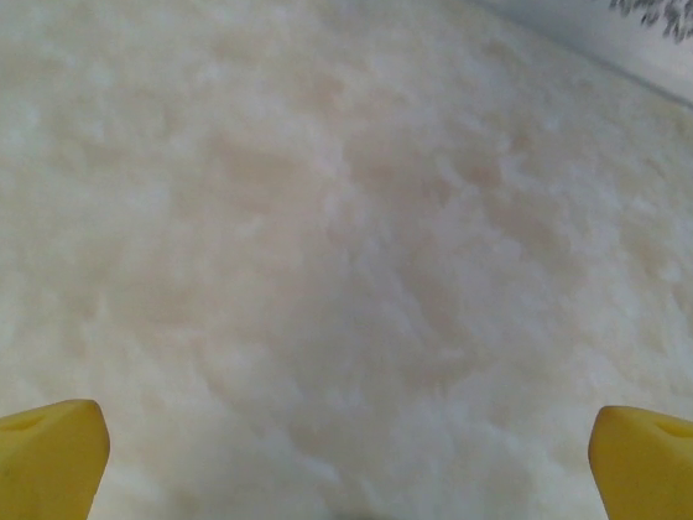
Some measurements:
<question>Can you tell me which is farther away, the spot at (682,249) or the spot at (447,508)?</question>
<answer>the spot at (682,249)</answer>
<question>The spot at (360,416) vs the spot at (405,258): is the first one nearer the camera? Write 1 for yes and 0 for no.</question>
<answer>1</answer>
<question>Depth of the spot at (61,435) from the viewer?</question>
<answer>8.2 cm</answer>
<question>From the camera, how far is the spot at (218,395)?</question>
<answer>19.9 cm</answer>
